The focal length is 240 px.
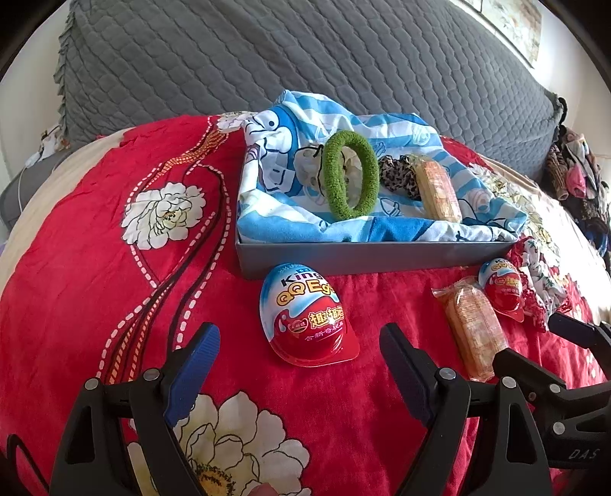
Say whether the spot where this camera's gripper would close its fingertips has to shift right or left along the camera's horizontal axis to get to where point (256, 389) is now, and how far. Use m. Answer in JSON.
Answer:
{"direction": "left", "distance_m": 0.027}

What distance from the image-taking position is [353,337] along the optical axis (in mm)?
144

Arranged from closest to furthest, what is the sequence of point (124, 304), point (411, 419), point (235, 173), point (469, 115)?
point (411, 419)
point (124, 304)
point (235, 173)
point (469, 115)

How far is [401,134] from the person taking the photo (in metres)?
0.28

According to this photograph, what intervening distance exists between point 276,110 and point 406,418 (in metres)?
0.33

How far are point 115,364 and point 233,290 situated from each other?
105 millimetres

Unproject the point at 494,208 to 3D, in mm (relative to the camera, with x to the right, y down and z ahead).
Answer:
(231, -64, 209)

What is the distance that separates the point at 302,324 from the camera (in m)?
0.12

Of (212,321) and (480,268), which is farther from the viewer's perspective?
(480,268)

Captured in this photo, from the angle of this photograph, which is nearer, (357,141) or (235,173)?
(357,141)

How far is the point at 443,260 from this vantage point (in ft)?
0.63

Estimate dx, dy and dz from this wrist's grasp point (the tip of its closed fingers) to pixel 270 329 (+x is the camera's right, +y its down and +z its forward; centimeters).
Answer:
(-1.8, 0.5, 0.3)

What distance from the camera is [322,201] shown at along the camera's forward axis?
23.7cm

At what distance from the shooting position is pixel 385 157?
10.72 inches

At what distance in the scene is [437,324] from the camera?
15.9 centimetres

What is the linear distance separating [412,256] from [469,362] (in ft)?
0.32

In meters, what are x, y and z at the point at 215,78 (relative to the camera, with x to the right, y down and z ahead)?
(-0.193, -0.407, 0.380)

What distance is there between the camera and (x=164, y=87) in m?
0.35

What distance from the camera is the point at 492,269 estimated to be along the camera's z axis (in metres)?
0.17

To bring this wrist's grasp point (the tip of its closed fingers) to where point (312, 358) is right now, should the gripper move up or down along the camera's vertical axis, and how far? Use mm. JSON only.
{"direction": "down", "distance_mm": 21}

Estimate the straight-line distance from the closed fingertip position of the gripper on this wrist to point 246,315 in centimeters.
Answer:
4.6

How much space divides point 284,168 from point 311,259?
140 millimetres

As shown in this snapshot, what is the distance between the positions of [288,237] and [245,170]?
3.27 inches

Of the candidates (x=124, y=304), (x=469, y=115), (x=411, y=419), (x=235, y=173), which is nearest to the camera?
(x=411, y=419)

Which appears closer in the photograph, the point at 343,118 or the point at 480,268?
the point at 480,268

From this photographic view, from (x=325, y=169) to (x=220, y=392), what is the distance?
7.41 inches

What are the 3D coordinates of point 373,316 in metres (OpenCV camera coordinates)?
(0.053, 0.040, 0.165)
